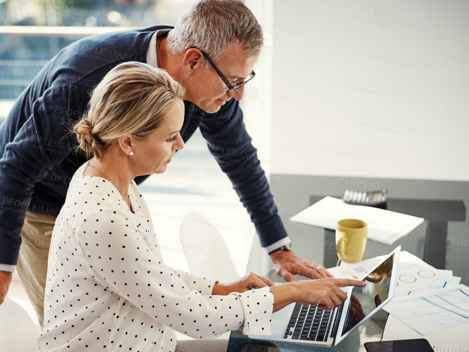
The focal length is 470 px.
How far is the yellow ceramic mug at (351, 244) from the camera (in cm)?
140.7
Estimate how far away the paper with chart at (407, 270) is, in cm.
133.1
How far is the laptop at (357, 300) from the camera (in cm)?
111.8
